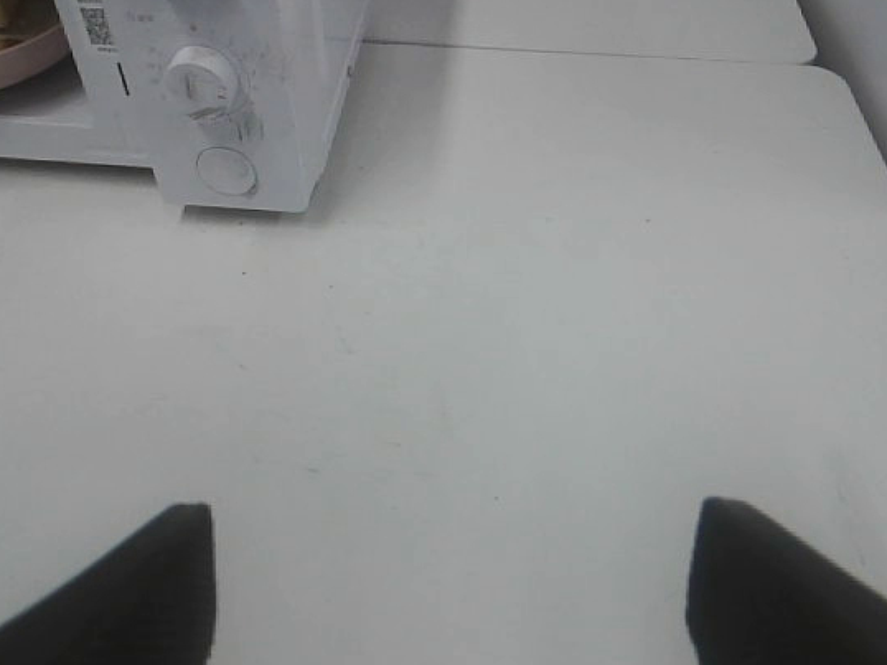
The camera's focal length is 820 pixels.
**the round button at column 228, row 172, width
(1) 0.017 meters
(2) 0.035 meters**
(2) 0.035 meters

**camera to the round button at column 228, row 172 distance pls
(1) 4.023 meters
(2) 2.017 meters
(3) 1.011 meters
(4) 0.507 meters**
(4) 0.507 meters

